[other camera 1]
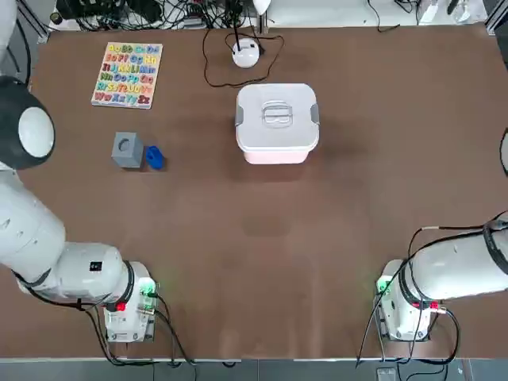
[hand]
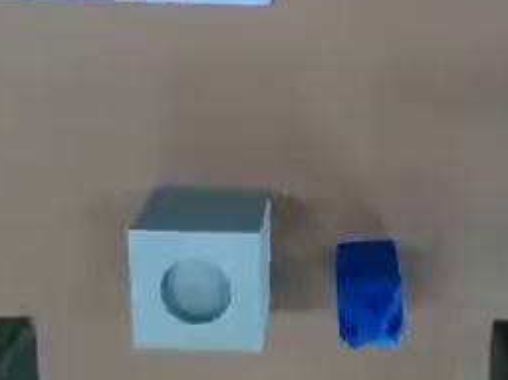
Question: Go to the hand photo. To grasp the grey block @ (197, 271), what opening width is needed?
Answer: 3.7 inches

